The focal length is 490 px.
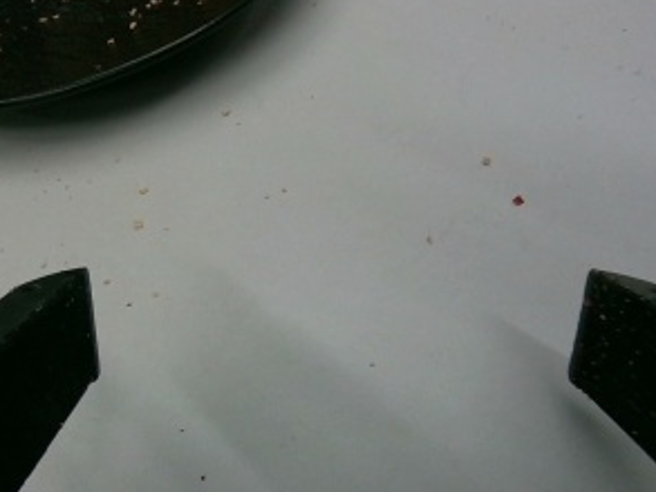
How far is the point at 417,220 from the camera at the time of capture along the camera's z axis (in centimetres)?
13.1

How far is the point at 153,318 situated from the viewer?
0.401 ft

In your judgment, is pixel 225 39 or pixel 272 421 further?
pixel 225 39

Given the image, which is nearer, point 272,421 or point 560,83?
point 272,421

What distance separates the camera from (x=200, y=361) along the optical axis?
115mm

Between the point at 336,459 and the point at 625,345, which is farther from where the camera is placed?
the point at 336,459

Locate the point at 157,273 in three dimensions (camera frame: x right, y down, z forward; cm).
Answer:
(-4.7, 0.8, 12.9)

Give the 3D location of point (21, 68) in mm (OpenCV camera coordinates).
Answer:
(-109, -64, 163)

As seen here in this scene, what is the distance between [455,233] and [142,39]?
0.403 feet

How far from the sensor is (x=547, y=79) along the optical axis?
0.507ft

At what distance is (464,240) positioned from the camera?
127 mm

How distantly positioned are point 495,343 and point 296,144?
0.265ft

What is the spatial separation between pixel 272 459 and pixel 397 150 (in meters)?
0.090

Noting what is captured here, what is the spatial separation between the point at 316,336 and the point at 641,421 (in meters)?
0.064

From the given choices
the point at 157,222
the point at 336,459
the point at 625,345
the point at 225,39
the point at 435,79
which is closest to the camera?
the point at 625,345

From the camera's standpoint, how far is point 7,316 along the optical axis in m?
0.066

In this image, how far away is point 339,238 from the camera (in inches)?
5.13

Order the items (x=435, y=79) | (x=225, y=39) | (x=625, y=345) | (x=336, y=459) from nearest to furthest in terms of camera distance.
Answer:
(x=625, y=345) → (x=336, y=459) → (x=435, y=79) → (x=225, y=39)

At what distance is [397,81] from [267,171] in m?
0.054

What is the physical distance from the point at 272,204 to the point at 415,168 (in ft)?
0.138

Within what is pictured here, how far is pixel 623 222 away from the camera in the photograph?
0.125 meters

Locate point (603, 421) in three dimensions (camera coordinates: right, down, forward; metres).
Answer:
(0.055, 0.035, 0.102)

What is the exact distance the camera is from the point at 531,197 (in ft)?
0.432
